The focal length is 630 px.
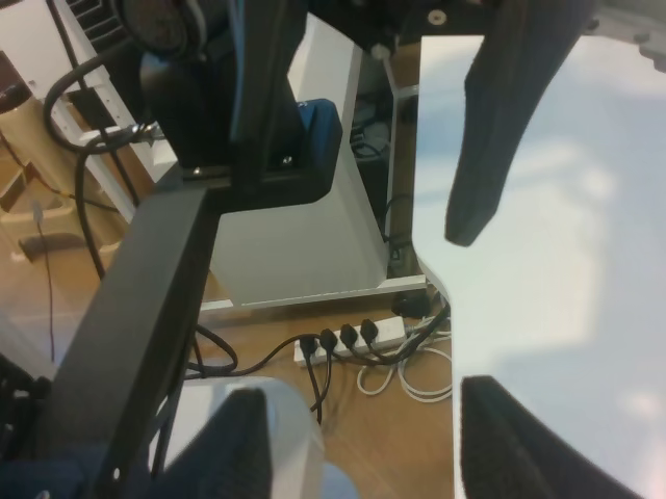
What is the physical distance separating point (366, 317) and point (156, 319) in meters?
0.797

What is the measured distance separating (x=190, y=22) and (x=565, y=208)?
0.813ft

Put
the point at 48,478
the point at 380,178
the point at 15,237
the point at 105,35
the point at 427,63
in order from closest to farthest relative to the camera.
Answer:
the point at 48,478 → the point at 427,63 → the point at 105,35 → the point at 380,178 → the point at 15,237

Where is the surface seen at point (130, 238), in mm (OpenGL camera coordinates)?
(-141, 8, -440)

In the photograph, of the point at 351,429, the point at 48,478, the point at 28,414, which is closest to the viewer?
the point at 48,478

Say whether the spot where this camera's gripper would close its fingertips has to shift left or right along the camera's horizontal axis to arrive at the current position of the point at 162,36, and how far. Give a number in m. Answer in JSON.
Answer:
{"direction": "left", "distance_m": 0.100}

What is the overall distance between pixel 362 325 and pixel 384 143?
0.396 metres

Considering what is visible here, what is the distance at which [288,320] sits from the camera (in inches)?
48.40

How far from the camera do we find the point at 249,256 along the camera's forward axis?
3.546 feet

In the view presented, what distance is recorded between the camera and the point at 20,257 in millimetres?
1641

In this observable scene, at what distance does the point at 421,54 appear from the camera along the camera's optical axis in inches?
22.49

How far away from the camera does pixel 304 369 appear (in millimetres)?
1140

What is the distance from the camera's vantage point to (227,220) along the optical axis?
101.8 centimetres

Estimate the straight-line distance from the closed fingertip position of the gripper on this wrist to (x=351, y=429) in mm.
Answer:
941

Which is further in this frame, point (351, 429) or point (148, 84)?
point (351, 429)

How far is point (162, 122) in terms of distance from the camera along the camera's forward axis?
417 mm

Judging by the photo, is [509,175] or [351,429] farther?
[351,429]

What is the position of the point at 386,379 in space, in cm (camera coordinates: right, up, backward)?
(8.6, -21.7, -106.5)

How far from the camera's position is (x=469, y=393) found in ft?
0.357

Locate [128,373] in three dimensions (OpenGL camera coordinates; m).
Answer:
(-0.127, -0.076, -0.391)

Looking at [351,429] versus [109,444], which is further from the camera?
[351,429]

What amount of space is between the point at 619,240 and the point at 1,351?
1.319ft

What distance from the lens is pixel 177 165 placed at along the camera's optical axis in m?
0.456

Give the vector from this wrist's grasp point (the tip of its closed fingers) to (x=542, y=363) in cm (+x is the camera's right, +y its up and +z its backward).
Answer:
(10.3, -2.8, -20.5)

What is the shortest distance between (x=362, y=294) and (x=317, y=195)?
71.6 centimetres

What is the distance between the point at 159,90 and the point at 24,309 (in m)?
1.279

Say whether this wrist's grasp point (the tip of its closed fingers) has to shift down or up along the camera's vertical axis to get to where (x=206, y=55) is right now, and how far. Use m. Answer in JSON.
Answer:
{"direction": "up", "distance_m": 0.144}
